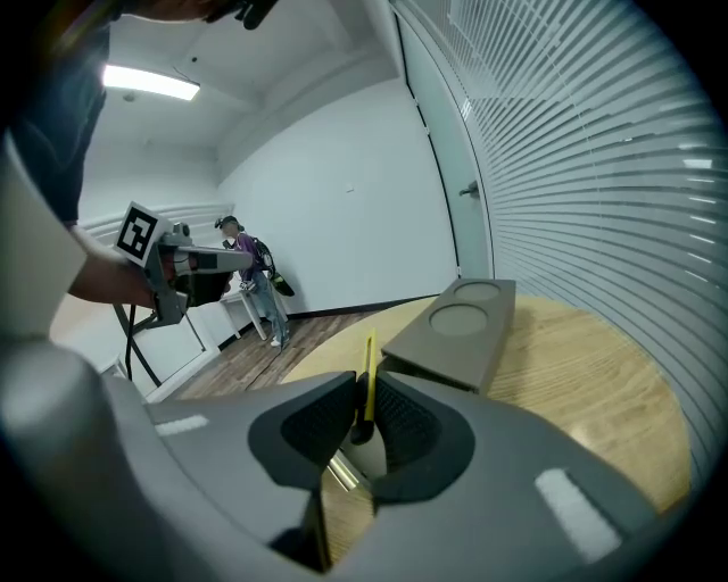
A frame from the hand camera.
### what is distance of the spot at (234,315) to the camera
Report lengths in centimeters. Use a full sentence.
The spot at (234,315) is at a depth of 240.0 centimeters.

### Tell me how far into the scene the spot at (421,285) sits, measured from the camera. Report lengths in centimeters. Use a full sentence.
Relative to the camera, the spot at (421,285) sits at a depth of 179.6 centimeters.

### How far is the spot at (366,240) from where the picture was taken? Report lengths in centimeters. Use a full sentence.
The camera is separated from the spot at (366,240) by 178.3 centimeters.

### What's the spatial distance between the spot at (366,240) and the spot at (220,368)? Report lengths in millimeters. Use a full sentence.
A straight line from the spot at (366,240) to the spot at (220,368) would be 2376 millimeters long.

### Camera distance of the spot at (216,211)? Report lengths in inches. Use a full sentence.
The spot at (216,211) lies at roughly 79.2 inches from the camera.

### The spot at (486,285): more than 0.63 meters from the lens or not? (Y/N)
N

